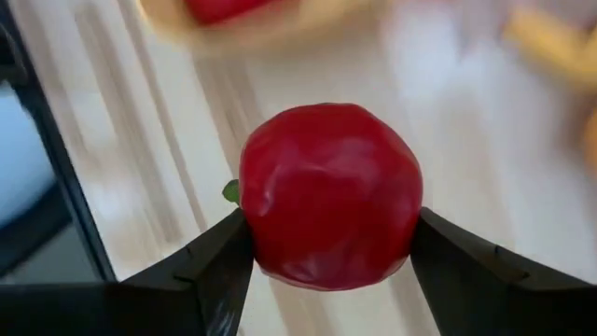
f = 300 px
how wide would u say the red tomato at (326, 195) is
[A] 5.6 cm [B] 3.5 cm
A
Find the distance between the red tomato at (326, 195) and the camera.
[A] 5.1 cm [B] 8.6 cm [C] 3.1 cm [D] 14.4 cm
B
